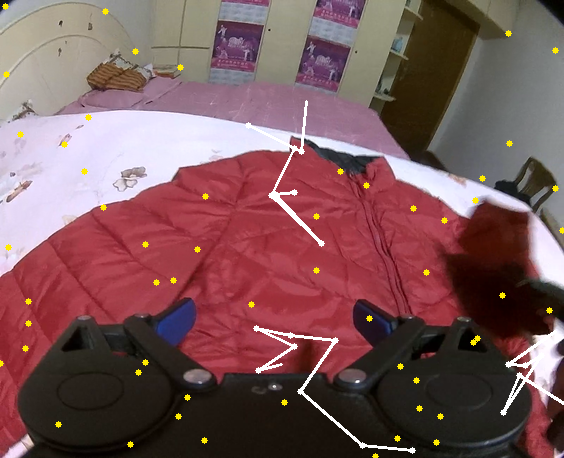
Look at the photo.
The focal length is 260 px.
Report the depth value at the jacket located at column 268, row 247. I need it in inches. 9.9
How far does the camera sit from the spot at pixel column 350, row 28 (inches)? 62.2
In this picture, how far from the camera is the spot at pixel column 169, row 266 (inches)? 7.7
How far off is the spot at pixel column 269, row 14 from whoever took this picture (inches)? 59.3
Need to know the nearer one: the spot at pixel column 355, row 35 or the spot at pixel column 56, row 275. spot at pixel column 56, row 275
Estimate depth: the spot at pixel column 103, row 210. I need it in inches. 8.7
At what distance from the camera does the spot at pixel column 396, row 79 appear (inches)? 84.9
